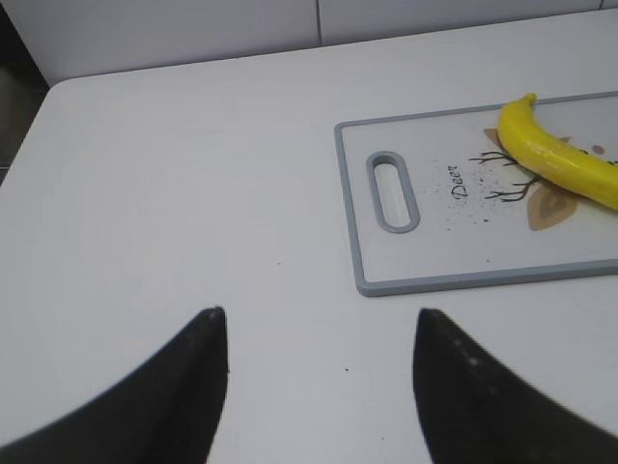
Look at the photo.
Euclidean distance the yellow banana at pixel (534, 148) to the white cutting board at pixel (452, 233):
11.4 cm
